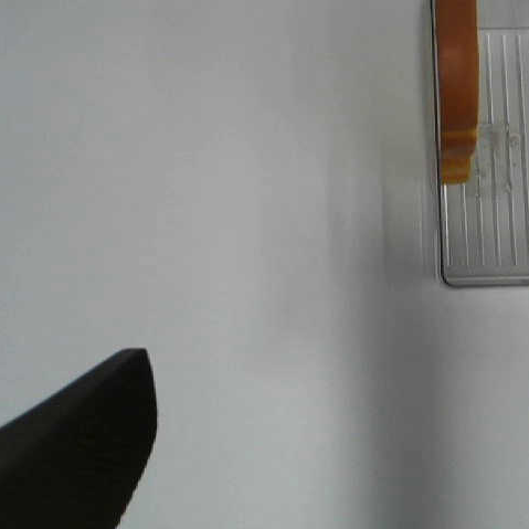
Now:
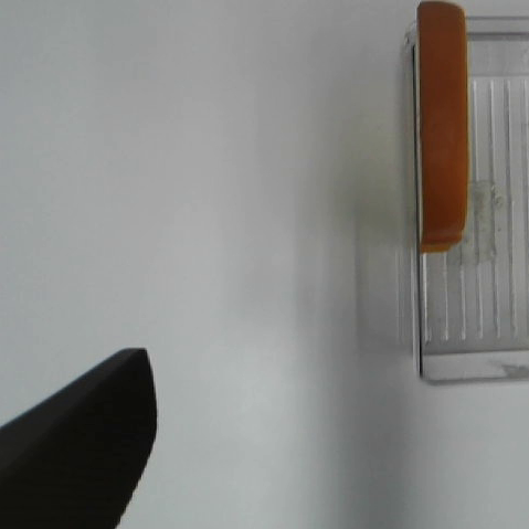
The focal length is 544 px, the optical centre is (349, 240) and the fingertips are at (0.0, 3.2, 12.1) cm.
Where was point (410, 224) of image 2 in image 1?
[431, 161]
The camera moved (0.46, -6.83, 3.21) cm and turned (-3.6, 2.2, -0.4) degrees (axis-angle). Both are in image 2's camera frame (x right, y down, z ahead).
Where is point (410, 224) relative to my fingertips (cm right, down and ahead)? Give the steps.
Match in image 1: (431, 161)
Lens distortion: small
Corrected for the turn = (431, 161) rotated by (3.6, -2.2, 0.4) degrees = (411, 127)
Parallax in y = 127 - 224 = -97 px
Pixels from centre = 127 - 240 = -113 px
Depth = (focal length · move down - pixels from centre · move ahead) / parallax = (544 · (-6.83) - (-113) · 3.21) / (-97) = (-3715.52 - (-362.73)) / (-97) = -3352.79 / (-97) = 34.6 cm
Right of the camera = (x - centre x) · depth / focal length = (410 - 349) · 34.6 / 544 = 3.9 cm
Down from the camera = (y - centre y) · depth / focal length = (224 - 240) · 34.6 / 544 = -1.0 cm
From the fingertips = (right, down, depth) - fingertips = (3.9, -1.0, 34.6) - (0.0, 3.2, 12.1) = (3.9, -4.2, 22.5) cm
Would the fingertips close on that exact spot? no
